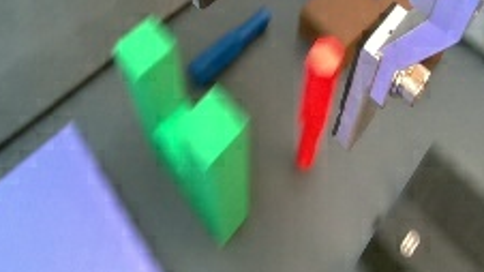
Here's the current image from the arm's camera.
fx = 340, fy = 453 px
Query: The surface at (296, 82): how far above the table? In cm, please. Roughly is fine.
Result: 0
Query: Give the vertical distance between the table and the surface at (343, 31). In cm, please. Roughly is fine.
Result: 3
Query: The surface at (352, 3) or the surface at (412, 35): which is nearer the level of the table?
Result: surface at (352, 3)
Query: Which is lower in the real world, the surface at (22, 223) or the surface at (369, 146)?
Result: surface at (369, 146)
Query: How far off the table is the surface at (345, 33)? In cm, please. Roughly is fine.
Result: 3
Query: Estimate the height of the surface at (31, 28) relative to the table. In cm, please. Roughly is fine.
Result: 5
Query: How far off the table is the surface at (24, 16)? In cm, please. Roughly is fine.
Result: 6
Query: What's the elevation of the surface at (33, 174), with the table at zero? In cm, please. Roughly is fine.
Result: 5
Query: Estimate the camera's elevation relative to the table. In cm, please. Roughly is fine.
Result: 26
